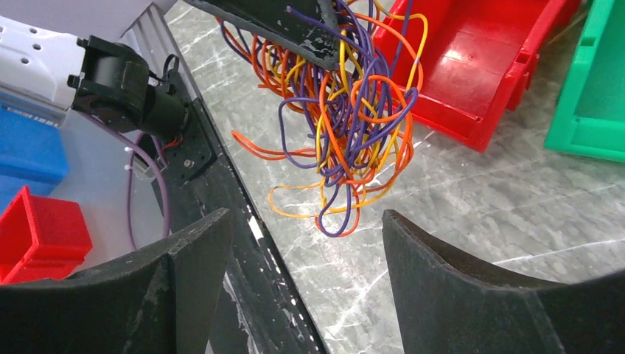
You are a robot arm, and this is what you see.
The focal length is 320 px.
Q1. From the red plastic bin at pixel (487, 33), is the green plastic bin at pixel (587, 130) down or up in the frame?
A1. down

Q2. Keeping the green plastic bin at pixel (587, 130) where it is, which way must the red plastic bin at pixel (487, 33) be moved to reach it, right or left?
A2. right

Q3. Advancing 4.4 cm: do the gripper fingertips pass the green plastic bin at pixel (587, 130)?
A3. no

